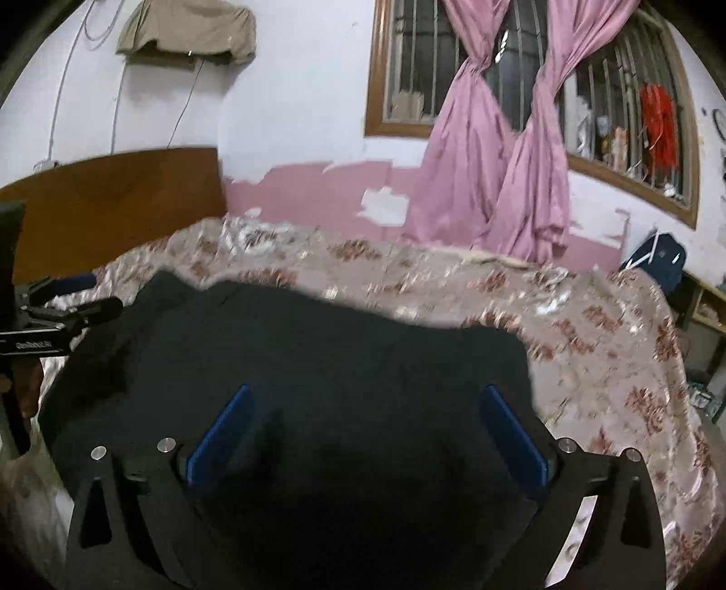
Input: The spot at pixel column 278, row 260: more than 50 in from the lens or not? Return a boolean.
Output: false
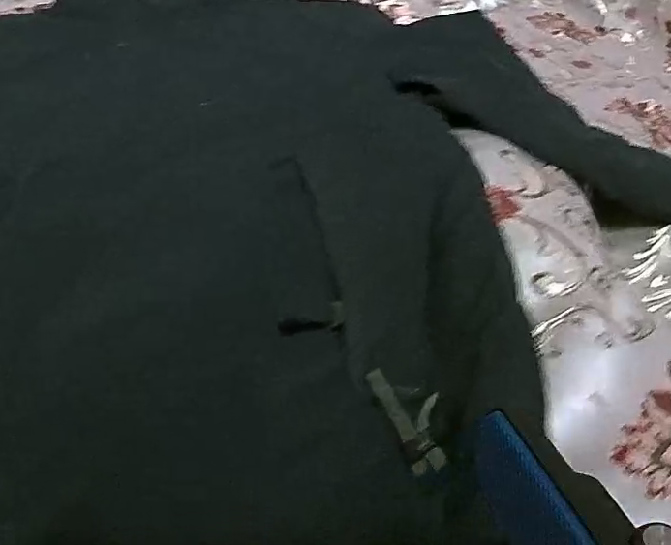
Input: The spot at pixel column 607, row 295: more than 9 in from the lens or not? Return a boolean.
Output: true
